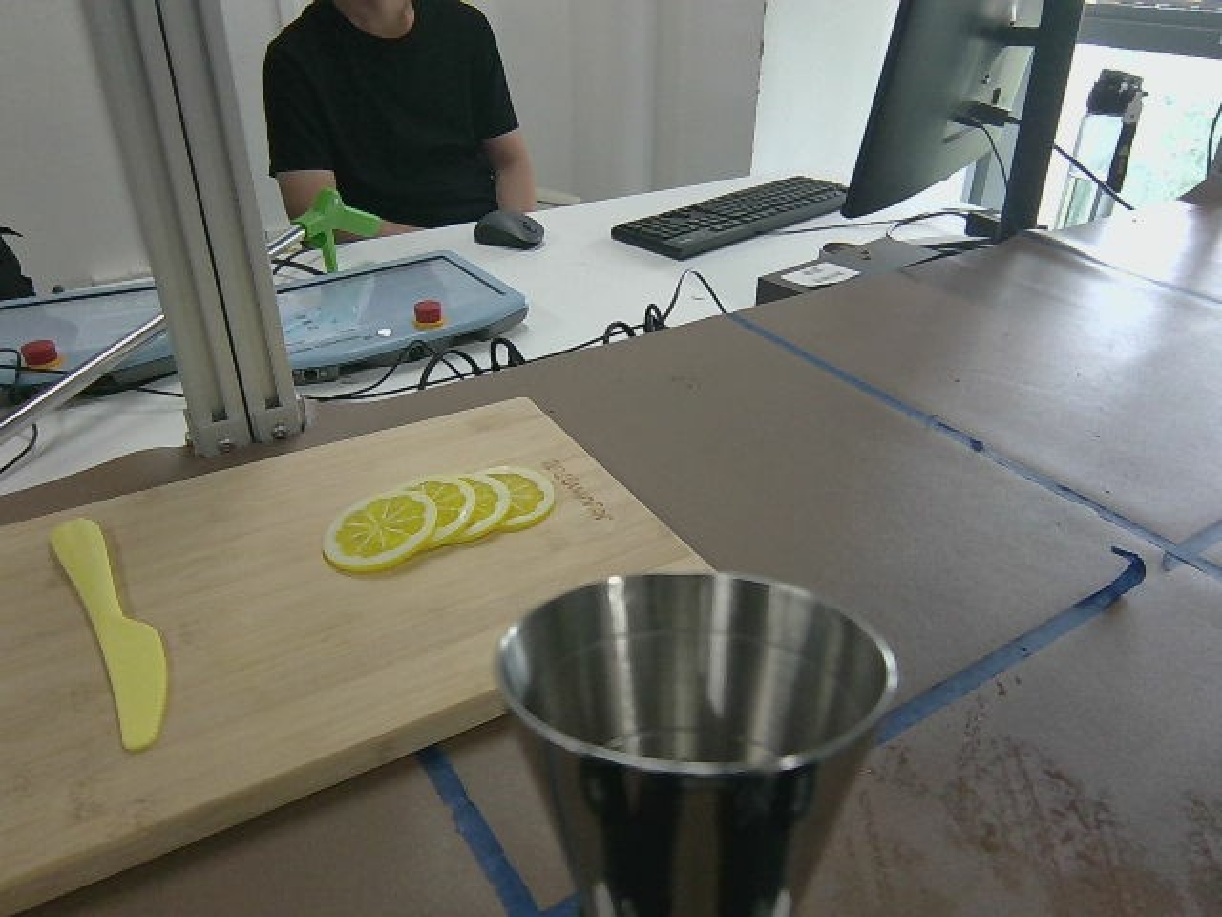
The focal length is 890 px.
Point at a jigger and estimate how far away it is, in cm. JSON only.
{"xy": [697, 711], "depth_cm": 14.5}
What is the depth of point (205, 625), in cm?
40.0
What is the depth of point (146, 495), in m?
0.491
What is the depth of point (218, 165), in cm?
47.9
